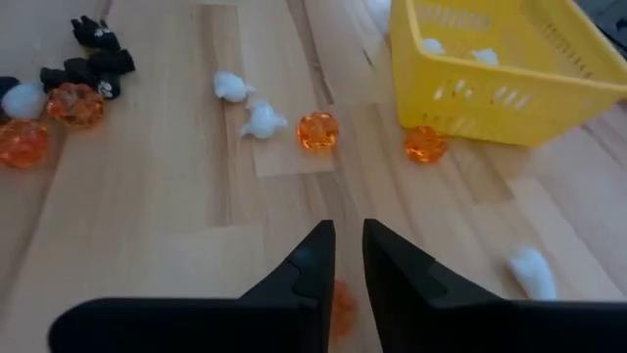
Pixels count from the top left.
> distance the orange trinket at [342, 304] and pixel [75, 262]
No need to be exact. Tell me briefly.
About 11 centimeters, straight-line.
> Between the orange trinket at [342, 304] and pixel [76, 61], which is at greater depth? Tell me briefly.
Pixel [76, 61], I'd say.
> If you stretched a string from pixel [21, 332] straight to pixel [492, 266], how long would it be? No need to be exact. Tell me briefly.
The distance is about 19 centimeters.
